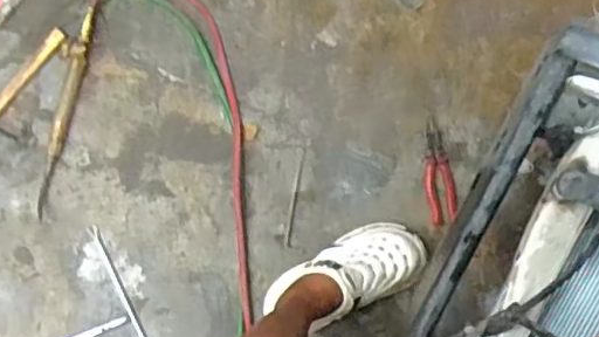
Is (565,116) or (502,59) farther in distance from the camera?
(502,59)

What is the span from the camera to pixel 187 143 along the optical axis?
4.063 ft

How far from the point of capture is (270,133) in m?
1.23

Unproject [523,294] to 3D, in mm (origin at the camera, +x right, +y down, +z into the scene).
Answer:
(242, 136, 706)

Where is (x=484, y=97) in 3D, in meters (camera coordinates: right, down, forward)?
(0.341, -0.130, 1.218)

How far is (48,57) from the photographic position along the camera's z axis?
1.26 meters

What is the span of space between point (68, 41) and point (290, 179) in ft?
1.64

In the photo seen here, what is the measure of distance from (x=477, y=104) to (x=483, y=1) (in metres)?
0.19

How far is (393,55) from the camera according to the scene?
3.975 feet

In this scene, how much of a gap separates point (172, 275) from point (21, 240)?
30.0 centimetres

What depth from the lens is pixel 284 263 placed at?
121.5 cm

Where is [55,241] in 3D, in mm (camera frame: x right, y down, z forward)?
(-463, 139, 1238)

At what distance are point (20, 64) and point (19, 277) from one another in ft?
1.34

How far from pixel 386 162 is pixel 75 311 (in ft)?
2.12

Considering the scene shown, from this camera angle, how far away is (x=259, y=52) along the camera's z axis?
1.23 m

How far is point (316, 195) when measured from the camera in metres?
1.22

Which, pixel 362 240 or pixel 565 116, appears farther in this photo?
pixel 362 240

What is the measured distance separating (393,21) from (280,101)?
0.835 ft

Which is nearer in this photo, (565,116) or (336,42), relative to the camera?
(565,116)

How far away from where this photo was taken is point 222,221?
4.010 ft

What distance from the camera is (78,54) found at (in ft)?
4.09
